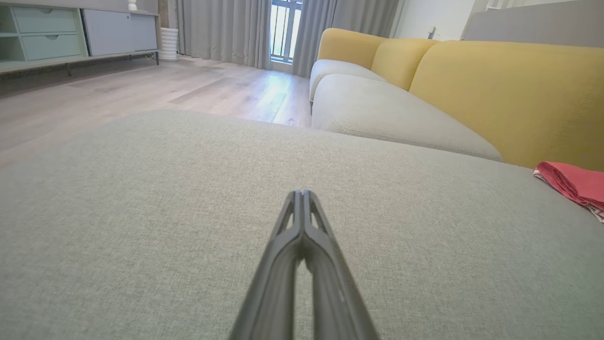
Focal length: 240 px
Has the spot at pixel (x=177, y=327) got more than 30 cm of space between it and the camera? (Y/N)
N.

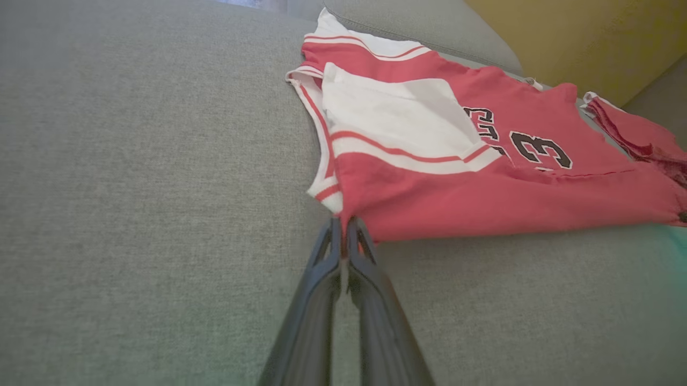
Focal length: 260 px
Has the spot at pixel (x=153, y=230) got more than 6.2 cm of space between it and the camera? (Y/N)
Y.

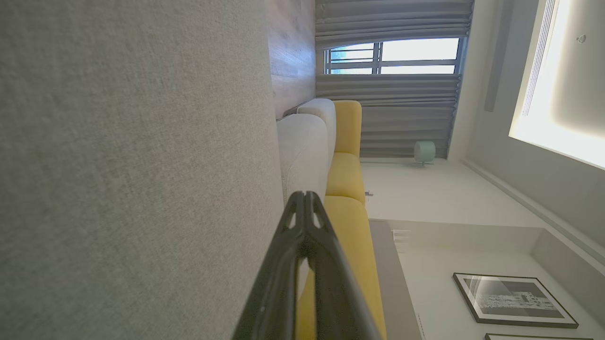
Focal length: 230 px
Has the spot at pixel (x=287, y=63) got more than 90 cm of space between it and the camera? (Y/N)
Y.

